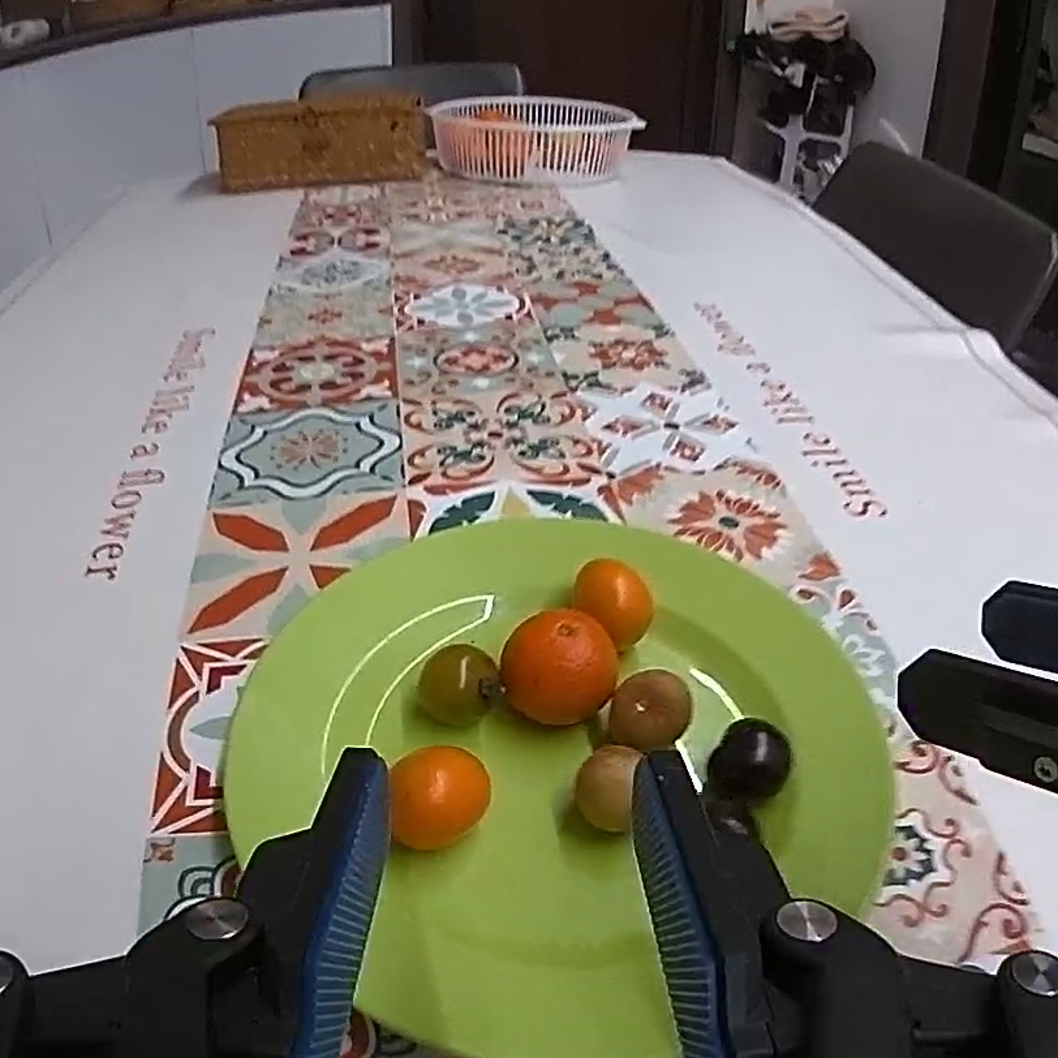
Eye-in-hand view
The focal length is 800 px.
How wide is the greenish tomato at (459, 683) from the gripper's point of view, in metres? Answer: About 0.027 m.
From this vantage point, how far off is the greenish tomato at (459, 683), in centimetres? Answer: It's about 25.9 cm away.
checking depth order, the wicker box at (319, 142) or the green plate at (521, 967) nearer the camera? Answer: The green plate, I think.
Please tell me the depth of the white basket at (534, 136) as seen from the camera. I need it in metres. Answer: Maybe 0.838 m.
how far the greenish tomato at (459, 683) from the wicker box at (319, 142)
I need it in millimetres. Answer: About 810 mm, straight-line.
